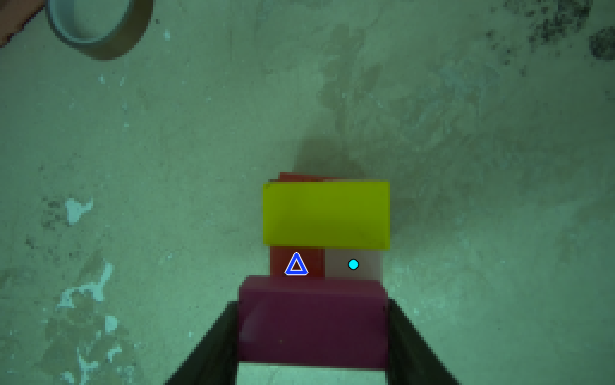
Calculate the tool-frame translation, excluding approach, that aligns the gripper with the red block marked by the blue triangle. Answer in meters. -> left by 0.004 and up by 0.005
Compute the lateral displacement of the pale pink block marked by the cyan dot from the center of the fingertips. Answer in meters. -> right by 0.024
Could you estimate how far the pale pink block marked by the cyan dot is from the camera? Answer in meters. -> 0.109
